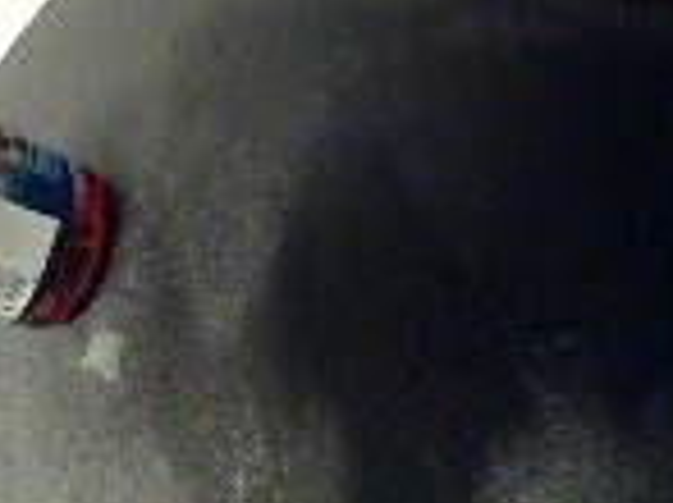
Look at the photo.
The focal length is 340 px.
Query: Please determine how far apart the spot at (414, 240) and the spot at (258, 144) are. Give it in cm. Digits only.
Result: 5.8
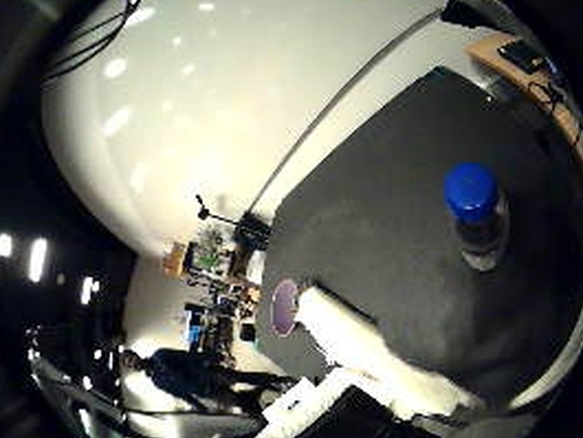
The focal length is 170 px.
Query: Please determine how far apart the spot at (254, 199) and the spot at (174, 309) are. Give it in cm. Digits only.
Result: 551.7
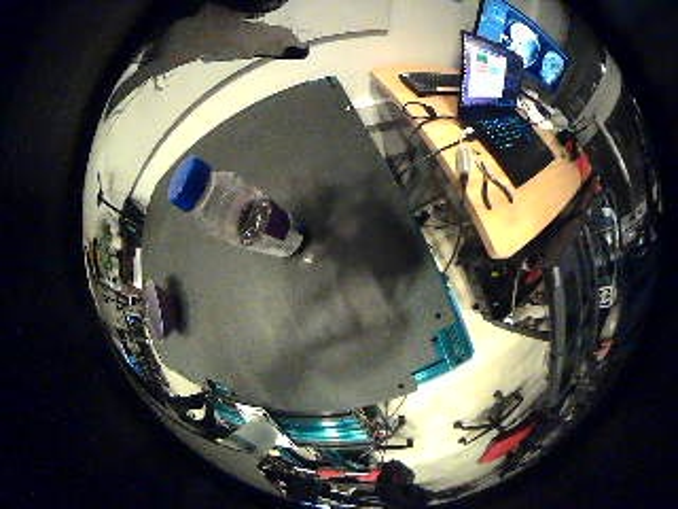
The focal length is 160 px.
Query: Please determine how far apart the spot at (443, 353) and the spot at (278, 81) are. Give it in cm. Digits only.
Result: 90.6
